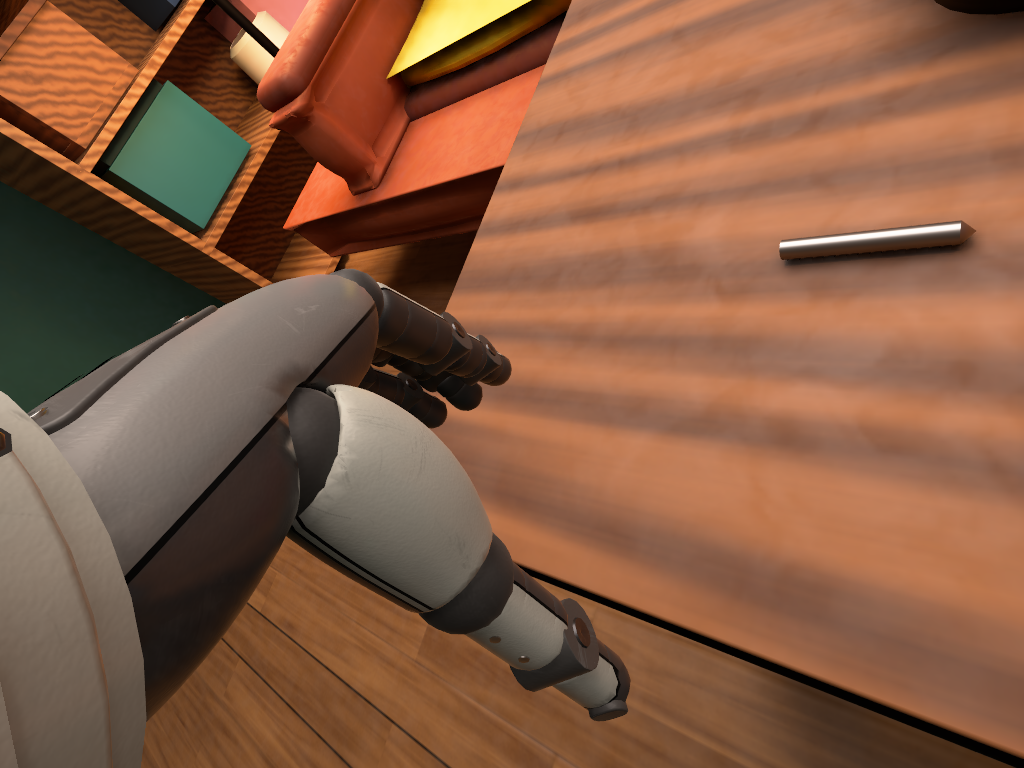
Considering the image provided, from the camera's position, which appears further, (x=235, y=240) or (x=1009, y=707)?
(x=235, y=240)

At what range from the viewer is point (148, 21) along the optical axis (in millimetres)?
2357

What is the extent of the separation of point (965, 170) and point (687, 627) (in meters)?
0.238

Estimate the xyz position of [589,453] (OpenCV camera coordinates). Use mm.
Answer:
(43, 38, 299)

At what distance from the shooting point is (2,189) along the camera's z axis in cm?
215.3

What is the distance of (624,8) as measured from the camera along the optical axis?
0.472 metres

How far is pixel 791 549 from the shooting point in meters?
0.220

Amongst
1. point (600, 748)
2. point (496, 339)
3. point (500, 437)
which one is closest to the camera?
point (500, 437)

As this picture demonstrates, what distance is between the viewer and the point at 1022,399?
196mm

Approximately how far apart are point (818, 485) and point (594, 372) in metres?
0.134

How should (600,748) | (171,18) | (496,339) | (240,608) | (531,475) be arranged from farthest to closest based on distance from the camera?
(171,18) → (600,748) → (496,339) → (531,475) → (240,608)

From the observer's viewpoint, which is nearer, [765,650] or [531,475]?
[765,650]

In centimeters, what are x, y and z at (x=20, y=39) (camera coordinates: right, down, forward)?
(-156.0, -109.4, 171.6)

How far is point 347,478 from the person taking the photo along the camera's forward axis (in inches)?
2.89

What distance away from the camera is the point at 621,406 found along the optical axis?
11.78 inches

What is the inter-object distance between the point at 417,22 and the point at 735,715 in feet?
5.911

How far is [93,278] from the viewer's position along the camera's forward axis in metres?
2.383

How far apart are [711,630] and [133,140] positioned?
8.061 ft

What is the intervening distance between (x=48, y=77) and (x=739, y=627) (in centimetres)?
249.3

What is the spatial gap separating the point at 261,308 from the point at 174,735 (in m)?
2.360

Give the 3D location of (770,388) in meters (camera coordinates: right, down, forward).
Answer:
(0.121, 0.002, 0.253)

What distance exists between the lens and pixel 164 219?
78.13 inches

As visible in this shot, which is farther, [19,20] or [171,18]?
[171,18]
